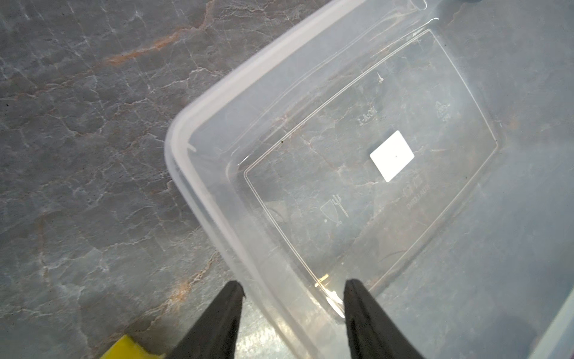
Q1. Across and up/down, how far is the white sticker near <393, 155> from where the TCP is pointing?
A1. right 101 mm; up 17 mm

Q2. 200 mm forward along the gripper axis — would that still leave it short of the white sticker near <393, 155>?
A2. no

